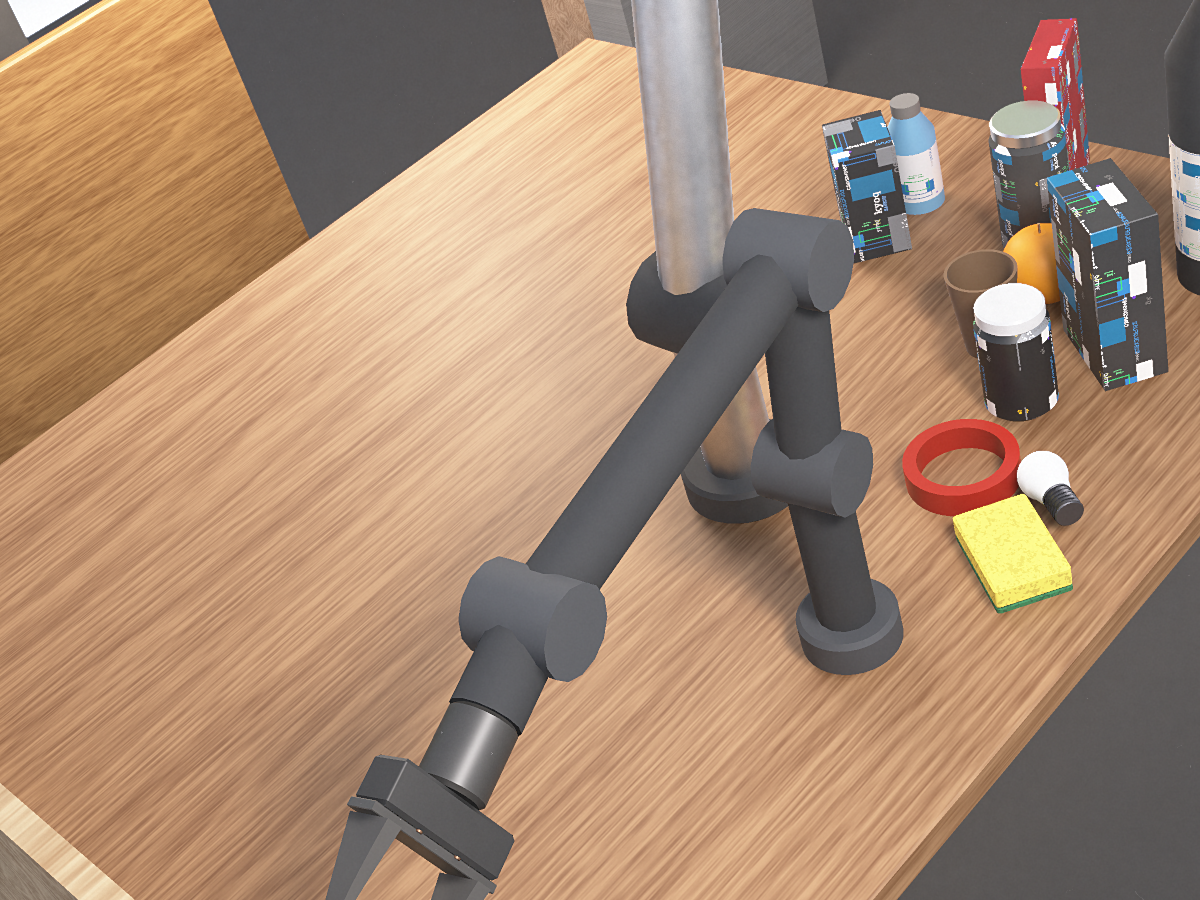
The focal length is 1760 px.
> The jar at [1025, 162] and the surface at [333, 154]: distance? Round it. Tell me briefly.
About 3.0 meters apart.
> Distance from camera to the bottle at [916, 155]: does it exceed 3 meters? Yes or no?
no
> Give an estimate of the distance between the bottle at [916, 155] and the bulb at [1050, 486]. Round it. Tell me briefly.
0.5 meters or so.
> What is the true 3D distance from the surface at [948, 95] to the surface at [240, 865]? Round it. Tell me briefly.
About 2.9 meters, straight-line.
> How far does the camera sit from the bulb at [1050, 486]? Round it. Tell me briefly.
1.4 meters or so.
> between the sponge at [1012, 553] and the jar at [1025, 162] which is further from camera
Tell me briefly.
The jar, by depth.
